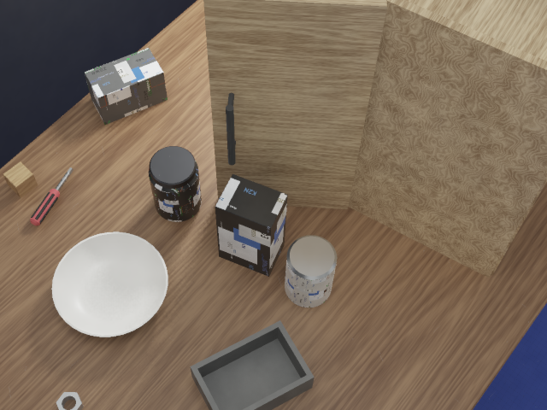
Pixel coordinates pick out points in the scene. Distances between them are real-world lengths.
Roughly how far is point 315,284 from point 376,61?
347 mm

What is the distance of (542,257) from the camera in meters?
1.354

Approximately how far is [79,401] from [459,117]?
0.666 m

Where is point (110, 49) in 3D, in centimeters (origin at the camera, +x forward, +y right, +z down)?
(187.7, -36.6, -35.1)

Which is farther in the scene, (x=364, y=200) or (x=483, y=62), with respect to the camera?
(x=364, y=200)

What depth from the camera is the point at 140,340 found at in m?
1.269

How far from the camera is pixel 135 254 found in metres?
1.325

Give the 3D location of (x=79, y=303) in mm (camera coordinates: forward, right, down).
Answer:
(1289, -299, 153)

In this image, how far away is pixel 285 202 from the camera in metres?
1.224

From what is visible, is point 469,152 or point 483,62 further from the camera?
point 469,152

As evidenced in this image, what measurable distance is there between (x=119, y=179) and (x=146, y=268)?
0.182m

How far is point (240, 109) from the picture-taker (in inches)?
45.84

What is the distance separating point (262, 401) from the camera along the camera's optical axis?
1176 millimetres

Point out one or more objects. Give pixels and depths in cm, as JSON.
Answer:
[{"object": "jar", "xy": [175, 184], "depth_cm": 127.2}, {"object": "screwdriver", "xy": [49, 201], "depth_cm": 136.7}]

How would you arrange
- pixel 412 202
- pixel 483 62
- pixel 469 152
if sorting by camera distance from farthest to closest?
pixel 412 202, pixel 469 152, pixel 483 62

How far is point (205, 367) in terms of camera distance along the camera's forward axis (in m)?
1.212

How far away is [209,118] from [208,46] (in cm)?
43.1

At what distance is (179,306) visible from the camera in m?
1.298
